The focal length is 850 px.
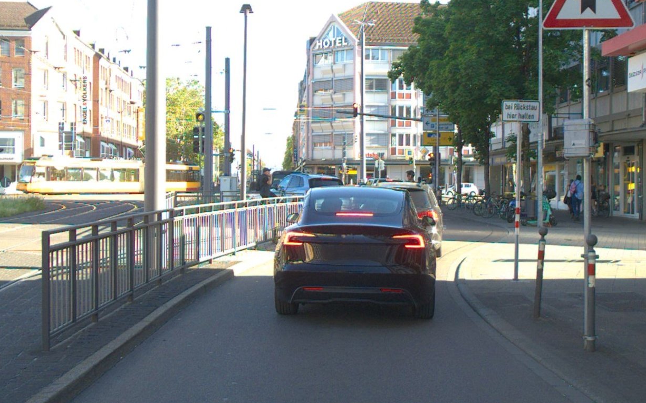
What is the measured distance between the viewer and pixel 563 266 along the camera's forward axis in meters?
15.1

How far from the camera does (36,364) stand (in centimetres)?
652

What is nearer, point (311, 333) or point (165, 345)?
point (165, 345)

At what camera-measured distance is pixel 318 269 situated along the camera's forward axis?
9024mm

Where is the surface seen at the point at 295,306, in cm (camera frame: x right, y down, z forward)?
(-31, 114, 969)

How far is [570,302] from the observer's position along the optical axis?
417 inches

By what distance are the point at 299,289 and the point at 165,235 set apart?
2993 millimetres

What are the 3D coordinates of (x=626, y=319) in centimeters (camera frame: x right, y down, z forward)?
(328, 122, 923)

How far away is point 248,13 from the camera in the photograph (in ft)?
54.6

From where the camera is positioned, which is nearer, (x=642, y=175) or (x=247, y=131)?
(x=247, y=131)

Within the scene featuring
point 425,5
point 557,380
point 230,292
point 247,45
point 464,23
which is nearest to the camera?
point 557,380

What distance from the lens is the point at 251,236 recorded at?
53.8 feet

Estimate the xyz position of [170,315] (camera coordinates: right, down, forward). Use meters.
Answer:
(-1.66, 1.18, 9.27)

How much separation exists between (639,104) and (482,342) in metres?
28.5

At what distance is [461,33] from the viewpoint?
116 ft

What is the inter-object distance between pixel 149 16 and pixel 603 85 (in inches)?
1151

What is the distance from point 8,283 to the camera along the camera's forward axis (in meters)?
11.7

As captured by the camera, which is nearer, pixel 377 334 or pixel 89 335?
pixel 89 335

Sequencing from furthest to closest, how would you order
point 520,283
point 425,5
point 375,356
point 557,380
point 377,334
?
1. point 425,5
2. point 520,283
3. point 377,334
4. point 375,356
5. point 557,380

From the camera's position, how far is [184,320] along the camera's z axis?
30.4 feet

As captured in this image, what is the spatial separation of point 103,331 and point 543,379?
398 centimetres

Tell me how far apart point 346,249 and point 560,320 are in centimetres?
246

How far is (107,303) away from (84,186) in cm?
7307
